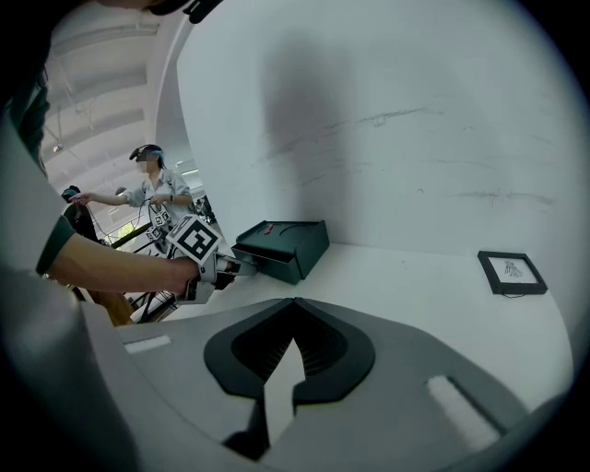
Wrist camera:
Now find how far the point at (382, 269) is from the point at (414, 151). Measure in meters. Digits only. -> 0.234
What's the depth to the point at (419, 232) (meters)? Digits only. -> 0.237
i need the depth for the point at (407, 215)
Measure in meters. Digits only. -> 0.241
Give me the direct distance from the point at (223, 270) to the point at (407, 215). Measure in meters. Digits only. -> 0.386
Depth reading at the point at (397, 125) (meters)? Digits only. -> 0.178
